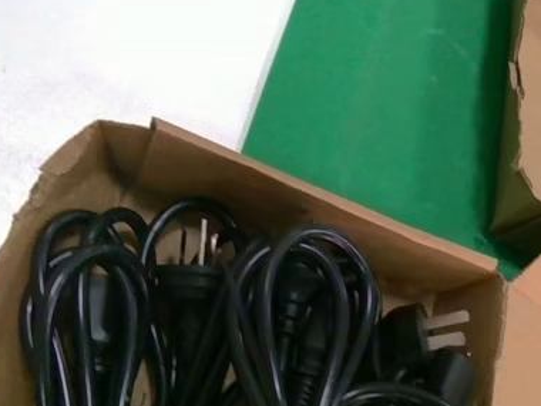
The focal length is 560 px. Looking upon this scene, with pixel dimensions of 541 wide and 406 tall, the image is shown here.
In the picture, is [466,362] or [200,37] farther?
[200,37]

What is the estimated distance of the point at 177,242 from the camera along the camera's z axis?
0.884 ft

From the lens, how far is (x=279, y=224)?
0.886 feet

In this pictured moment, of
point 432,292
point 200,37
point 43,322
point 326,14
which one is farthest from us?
point 326,14

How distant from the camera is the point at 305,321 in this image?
0.229 metres

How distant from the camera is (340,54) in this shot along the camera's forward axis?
0.356 m

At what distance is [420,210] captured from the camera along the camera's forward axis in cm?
33.4

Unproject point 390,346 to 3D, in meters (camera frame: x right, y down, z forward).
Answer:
(0.058, 0.070, 0.264)

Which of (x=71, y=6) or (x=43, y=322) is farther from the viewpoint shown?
(x=71, y=6)

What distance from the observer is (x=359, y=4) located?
1.240ft

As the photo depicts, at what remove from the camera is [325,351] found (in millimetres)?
220

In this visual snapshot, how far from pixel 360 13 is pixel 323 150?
111mm

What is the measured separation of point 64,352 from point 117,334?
21 mm

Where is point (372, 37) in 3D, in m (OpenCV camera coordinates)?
(0.068, -0.109, 0.371)

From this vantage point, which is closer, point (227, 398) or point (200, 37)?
point (227, 398)

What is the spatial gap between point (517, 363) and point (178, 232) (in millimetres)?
175

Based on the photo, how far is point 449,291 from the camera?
292 mm

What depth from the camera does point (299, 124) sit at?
1.067 ft

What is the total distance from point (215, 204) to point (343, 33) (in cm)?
16.2

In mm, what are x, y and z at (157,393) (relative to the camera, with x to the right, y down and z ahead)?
(-49, 82, 239)

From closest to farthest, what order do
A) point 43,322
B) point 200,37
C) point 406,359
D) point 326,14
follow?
point 43,322, point 406,359, point 200,37, point 326,14

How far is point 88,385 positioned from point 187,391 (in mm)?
39

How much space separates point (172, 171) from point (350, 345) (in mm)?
109
